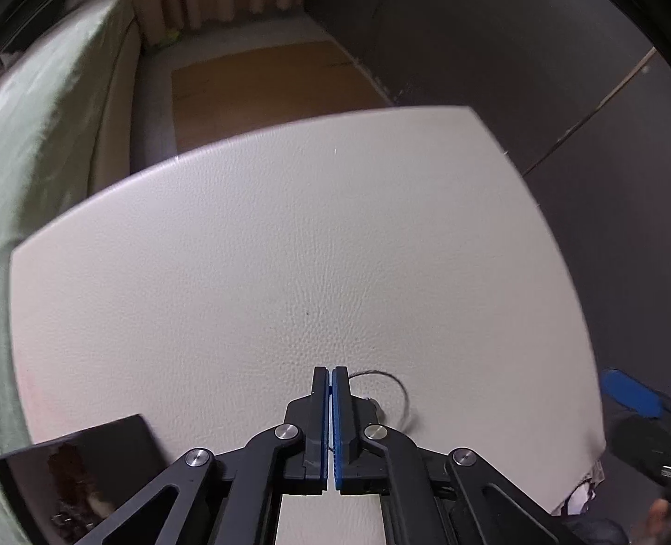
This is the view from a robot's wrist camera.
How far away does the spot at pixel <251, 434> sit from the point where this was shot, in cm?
About 12.6 cm.
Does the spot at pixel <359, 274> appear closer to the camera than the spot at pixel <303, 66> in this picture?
Yes.
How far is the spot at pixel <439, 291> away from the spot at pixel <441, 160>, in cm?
About 10.5 cm.
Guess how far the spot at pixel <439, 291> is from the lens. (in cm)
About 16.5 cm.
